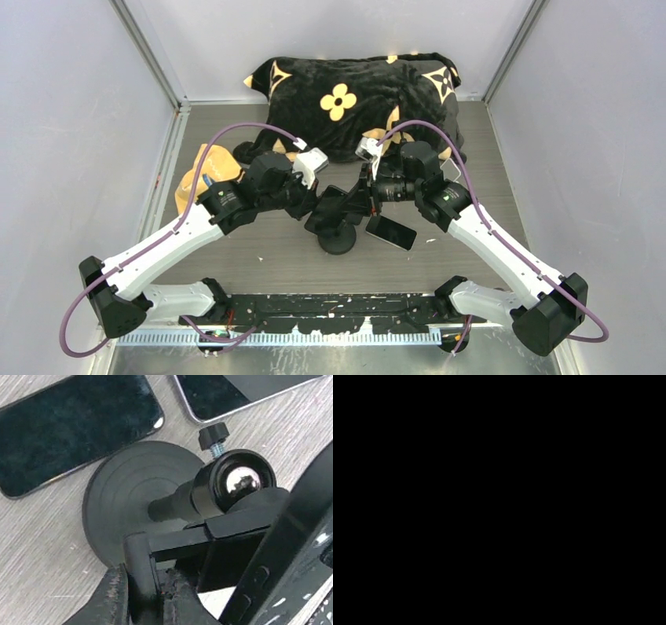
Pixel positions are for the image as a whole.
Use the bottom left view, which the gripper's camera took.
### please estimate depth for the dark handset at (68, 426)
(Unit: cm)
roughly 36.5 centimeters

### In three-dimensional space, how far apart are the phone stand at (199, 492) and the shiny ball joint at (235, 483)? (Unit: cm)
roughly 1.9 centimeters

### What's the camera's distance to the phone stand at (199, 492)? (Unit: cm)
roughly 18.4 centimeters

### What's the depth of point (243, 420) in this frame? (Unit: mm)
roughly 398 millimeters

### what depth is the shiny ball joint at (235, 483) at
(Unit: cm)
roughly 17.1 centimeters

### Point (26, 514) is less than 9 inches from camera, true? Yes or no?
no

